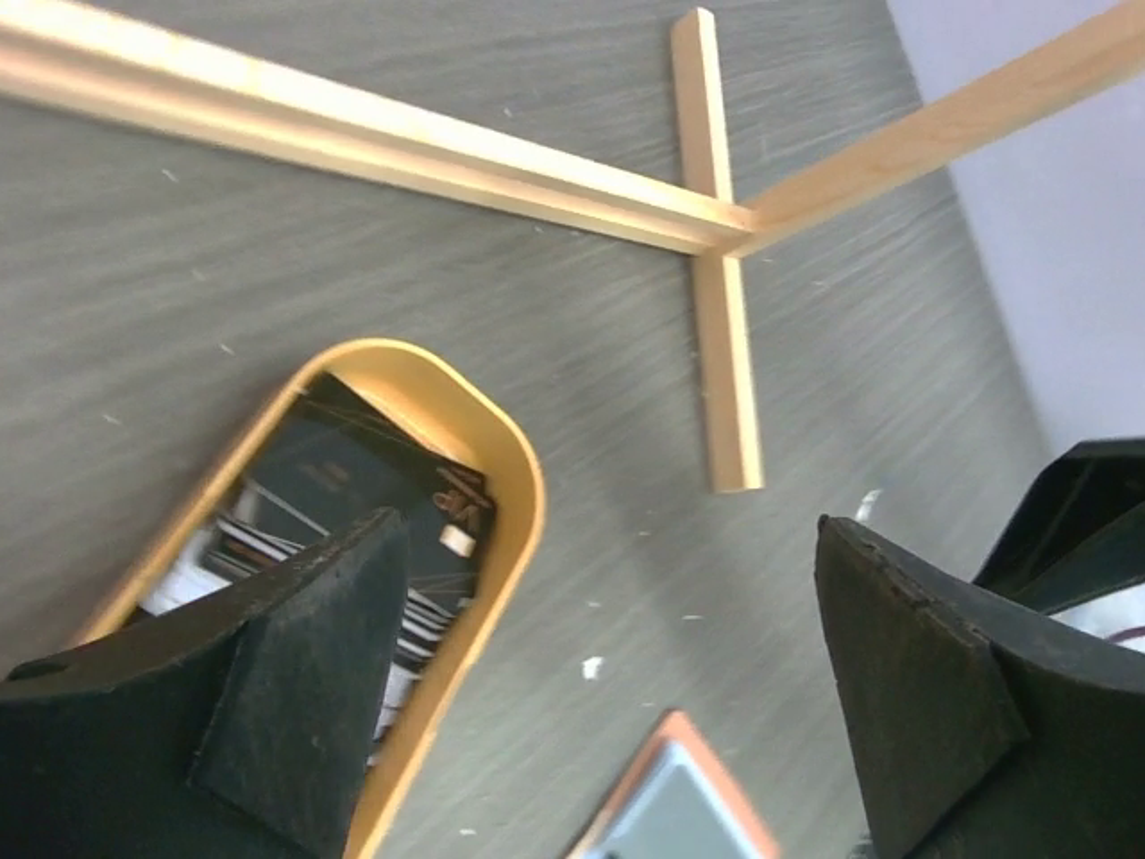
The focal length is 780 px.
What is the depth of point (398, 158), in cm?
30.0
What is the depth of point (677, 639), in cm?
37.7
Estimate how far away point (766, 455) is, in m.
0.439
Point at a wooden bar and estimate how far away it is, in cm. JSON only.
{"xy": [936, 138], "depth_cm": 32.1}
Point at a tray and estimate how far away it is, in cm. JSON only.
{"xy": [392, 371], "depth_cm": 27.9}
